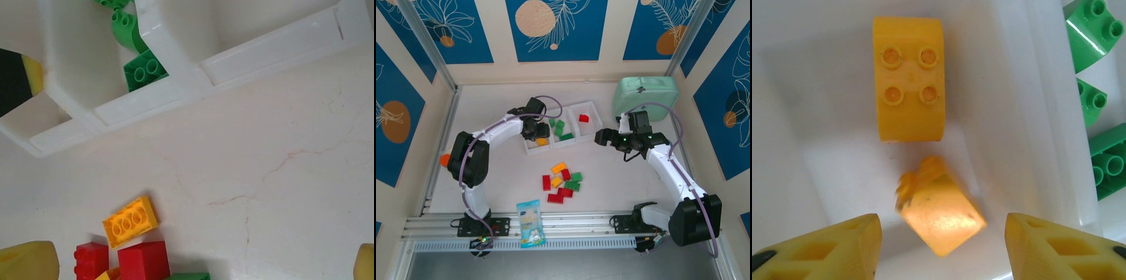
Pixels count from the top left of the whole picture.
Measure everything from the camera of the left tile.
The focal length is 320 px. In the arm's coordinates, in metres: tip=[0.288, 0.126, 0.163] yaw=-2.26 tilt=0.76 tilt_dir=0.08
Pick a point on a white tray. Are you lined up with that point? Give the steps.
White tray: at (268, 51)
Spot straight below the gripper: (324, 202)
Offset right in the picture ~ -0.025 m
Offset up in the picture ~ 0.099 m
Picture right, in the arm's axes = (cos(yaw), sin(yaw)) = (cos(-2.26), sin(-2.26)) = (-0.636, -0.772)
Picture up, in the arm's axes = (-sin(yaw), cos(yaw)) = (0.772, -0.636)
Move = offset right * picture right + offset up * picture up = -0.025 * (-0.636, -0.772) + 0.099 * (0.772, -0.636) = (0.092, -0.044) m
Goal = tip + move = (0.288, 0.126) + (0.092, -0.044) = (0.380, 0.082) m
Length of the move = sqrt(0.092**2 + (-0.044)**2) = 0.102 m
Lined up (within 0.02 m)? 0.102 >= 0.02, so no
